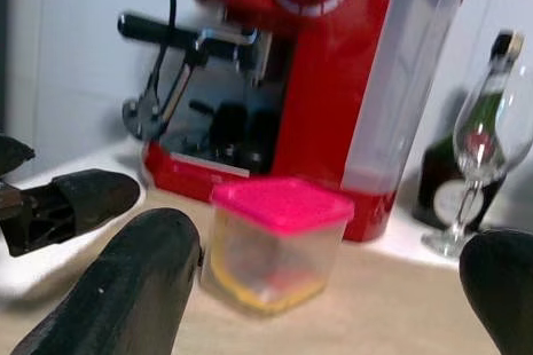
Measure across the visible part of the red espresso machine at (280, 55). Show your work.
Real size ≈ 33.0 cm
Edge pixels: (123, 13), (426, 95)
Size in pixels = √((426 − 123)² + (95 − 13)²) = 314 px
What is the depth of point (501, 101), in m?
0.49
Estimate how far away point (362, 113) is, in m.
0.42
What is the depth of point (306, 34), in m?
0.41
